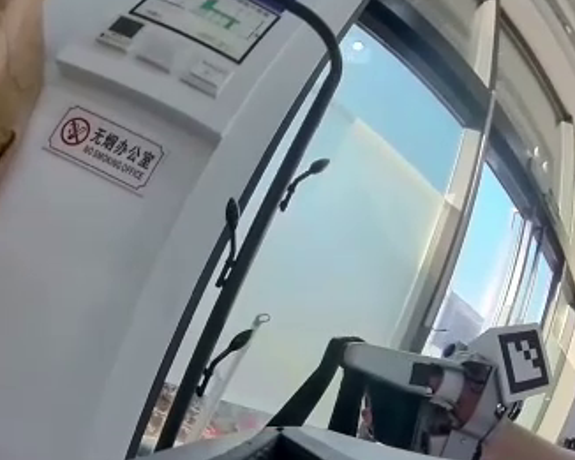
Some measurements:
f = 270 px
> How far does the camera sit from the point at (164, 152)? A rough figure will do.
Roughly 22 in.
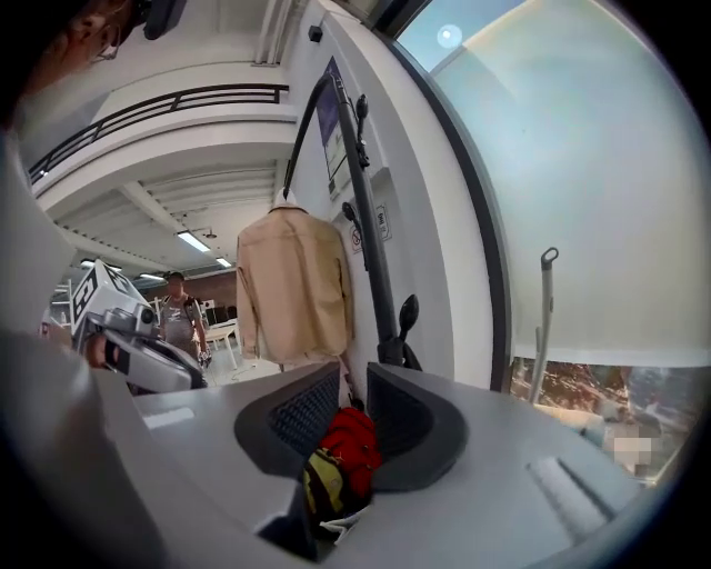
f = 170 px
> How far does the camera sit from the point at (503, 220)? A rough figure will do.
Roughly 17 in.
